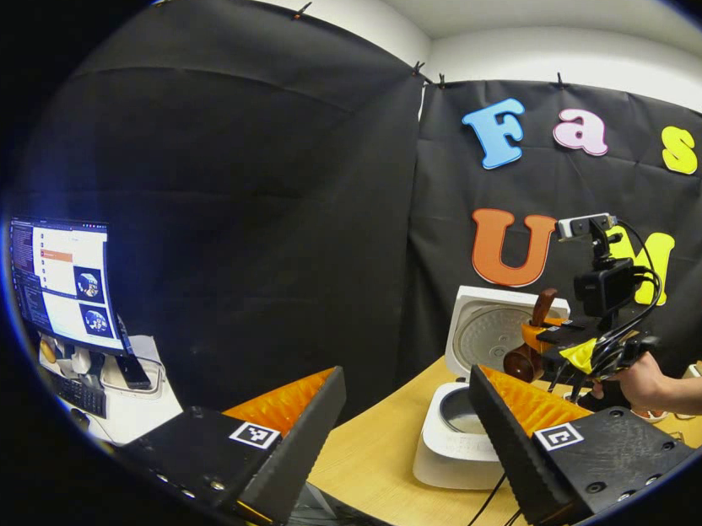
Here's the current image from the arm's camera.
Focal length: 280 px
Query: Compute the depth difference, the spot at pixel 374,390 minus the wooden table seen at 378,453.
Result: 608 millimeters
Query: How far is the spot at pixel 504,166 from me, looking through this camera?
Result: 813 millimeters
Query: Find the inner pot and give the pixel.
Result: 464,410
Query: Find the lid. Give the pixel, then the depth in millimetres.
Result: 487,323, 437 millimeters
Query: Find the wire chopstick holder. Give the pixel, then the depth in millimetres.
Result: no wire chopstick holder visible
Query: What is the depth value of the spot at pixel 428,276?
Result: 990 millimeters
